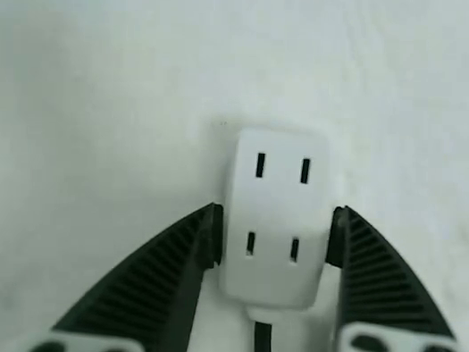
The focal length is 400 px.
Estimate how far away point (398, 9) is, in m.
0.14
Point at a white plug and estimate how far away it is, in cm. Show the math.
Location: (279, 208)
Opposite edges: (225, 220), (328, 233)
Size in the image = √((328 - 225)² + (233 - 220)²) = 104 px
True size ≈ 3.2 cm
Depth = focal length × true size / size in the image = 400 × 3.2 / 104 = 12.3 cm
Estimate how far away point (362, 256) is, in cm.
10.3
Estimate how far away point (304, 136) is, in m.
0.13
